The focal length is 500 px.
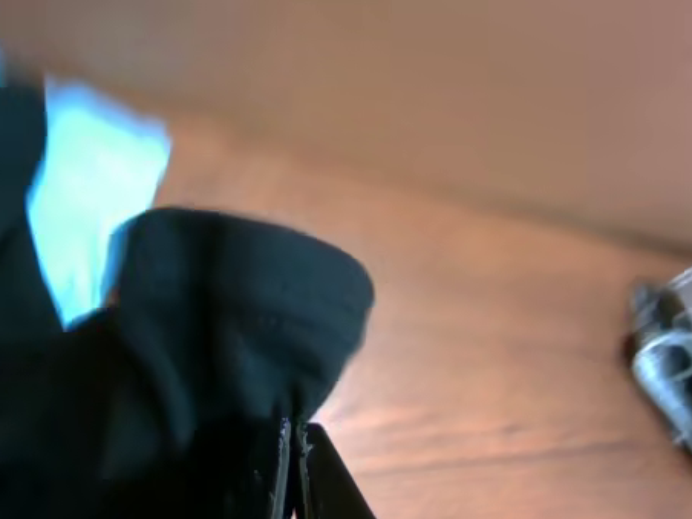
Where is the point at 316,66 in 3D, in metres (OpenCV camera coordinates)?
(-0.024, -0.153, 0.396)

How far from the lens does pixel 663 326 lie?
0.63 meters

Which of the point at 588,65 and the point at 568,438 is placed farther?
the point at 568,438

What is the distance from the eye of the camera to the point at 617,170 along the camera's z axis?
539 mm

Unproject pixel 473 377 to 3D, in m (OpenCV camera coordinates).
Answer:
(0.134, 0.125, 0.542)

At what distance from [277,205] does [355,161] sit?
0.10 metres

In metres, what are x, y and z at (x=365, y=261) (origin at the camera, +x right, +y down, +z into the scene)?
(0.019, 0.002, 0.537)

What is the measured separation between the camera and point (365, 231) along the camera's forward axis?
55.2 centimetres

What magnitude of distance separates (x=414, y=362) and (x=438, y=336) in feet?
0.15

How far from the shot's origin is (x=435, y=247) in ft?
1.93

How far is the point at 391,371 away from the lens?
1.642 ft

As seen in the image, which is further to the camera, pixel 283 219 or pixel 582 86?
pixel 283 219

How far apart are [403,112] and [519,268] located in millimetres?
282

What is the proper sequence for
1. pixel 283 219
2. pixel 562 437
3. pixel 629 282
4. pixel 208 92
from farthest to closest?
pixel 629 282, pixel 562 437, pixel 283 219, pixel 208 92

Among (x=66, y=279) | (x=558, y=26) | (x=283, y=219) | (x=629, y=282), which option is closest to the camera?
(x=558, y=26)

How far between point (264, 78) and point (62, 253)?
0.22 m

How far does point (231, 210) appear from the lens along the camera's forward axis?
1.605 ft

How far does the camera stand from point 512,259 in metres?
0.63

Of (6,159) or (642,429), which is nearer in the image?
(6,159)

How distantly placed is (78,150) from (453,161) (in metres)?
0.37

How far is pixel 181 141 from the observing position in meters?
0.49

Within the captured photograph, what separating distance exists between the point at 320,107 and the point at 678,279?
48.0 cm

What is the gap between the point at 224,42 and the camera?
14.60 inches
